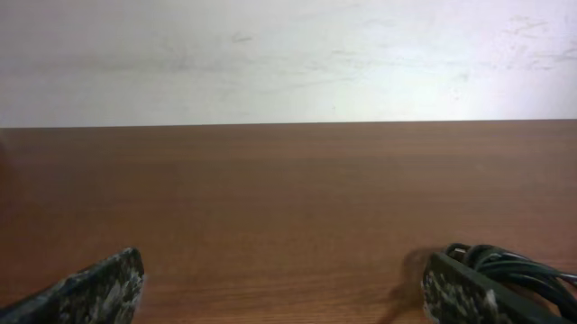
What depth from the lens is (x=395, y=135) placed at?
22.90 inches

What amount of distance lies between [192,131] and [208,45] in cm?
16.9

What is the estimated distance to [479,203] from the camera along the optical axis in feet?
1.300

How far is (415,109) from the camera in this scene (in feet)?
2.061

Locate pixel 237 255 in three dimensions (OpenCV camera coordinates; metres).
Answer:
(-0.056, 0.101, 0.317)

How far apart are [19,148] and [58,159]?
10.8cm

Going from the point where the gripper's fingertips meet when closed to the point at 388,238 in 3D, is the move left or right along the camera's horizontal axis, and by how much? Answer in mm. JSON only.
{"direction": "right", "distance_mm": 116}

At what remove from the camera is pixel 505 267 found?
0.270 meters

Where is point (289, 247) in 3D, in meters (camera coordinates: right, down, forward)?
(0.000, 0.095, 0.328)

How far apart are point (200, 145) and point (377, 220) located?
1.111 feet

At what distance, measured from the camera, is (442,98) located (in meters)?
0.620

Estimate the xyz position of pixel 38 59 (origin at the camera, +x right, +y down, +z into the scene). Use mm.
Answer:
(-465, -190, 536)

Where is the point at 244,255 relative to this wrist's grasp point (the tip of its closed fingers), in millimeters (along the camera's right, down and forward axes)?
(-48, 67, 222)

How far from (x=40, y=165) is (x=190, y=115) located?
263 millimetres

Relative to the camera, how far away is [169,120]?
1.996 feet

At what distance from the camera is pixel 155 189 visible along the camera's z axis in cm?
42.0

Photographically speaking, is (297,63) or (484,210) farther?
(297,63)

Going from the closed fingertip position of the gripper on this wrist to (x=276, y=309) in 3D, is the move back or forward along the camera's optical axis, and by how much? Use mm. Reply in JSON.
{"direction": "forward", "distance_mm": 168}

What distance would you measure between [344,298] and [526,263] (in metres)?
0.172

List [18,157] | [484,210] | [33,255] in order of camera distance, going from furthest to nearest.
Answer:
[18,157], [484,210], [33,255]

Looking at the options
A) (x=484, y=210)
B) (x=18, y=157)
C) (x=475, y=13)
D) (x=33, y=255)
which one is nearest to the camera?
(x=33, y=255)

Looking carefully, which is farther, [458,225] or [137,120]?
[137,120]

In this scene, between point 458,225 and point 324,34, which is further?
point 324,34

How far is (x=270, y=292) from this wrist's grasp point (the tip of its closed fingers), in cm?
20.5

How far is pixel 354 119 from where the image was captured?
63.2 centimetres

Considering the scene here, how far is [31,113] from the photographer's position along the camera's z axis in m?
0.584

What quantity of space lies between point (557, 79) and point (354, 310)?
0.689 metres
